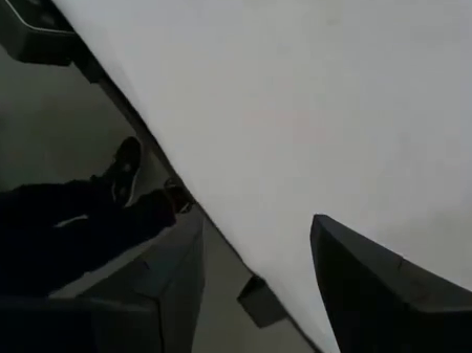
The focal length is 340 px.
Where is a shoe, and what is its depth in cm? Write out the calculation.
Position in the image: (119, 178)
Edges: (113, 199), (128, 137)
Size in pixels = sqrt((128 - 113)^2 + (199 - 137)^2) = 64 px
Actual size: about 22.4 cm
Distance from the camera = focal length * actual size / size in pixels = 340 * 22.4 / 64 = 119.0 cm
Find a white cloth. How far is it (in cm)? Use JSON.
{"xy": [343, 96], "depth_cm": 18.9}
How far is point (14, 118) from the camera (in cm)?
145.0
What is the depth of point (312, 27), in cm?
18.8
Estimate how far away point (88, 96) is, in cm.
127.4
